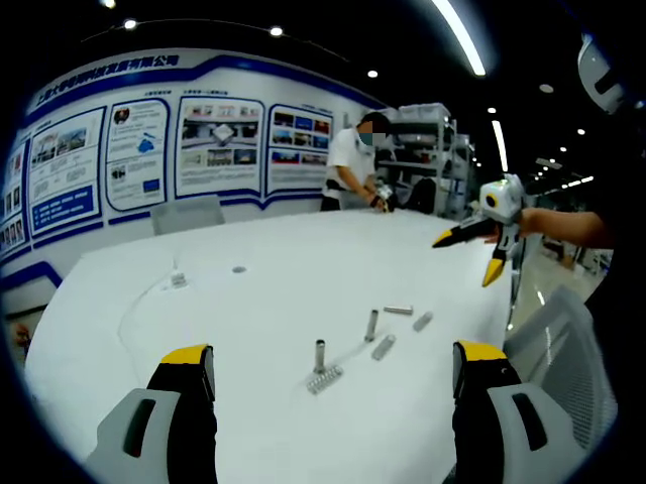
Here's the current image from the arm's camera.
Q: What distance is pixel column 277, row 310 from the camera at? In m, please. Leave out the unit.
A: 0.389
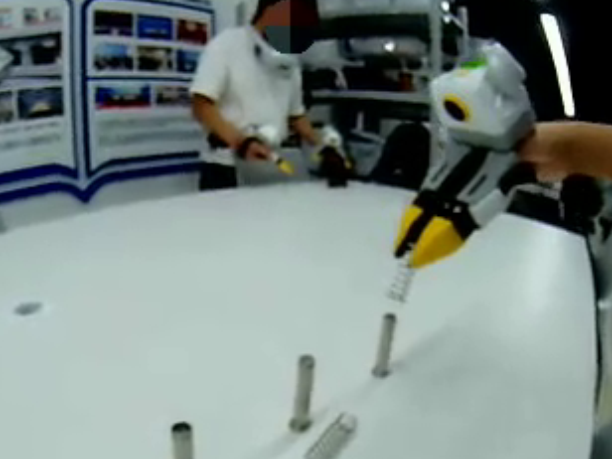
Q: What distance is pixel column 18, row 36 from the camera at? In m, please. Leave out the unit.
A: 1.649
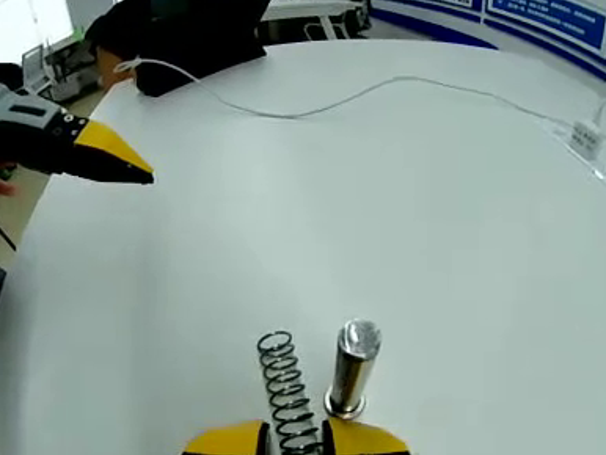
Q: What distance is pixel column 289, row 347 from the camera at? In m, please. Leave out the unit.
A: 0.139
